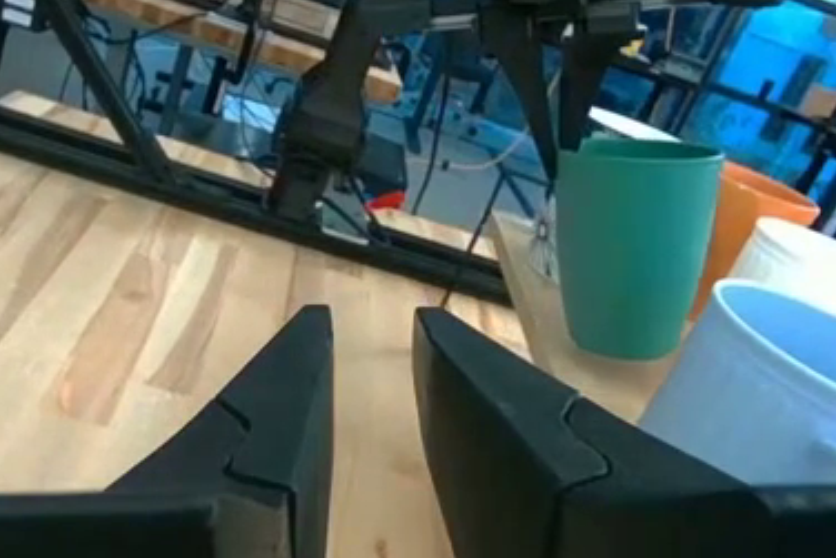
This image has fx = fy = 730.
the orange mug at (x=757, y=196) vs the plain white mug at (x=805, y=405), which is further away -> orange mug
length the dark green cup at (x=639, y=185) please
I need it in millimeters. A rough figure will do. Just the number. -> 113
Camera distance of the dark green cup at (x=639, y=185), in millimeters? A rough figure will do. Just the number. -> 324
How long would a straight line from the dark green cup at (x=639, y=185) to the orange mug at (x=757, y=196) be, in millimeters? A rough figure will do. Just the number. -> 175
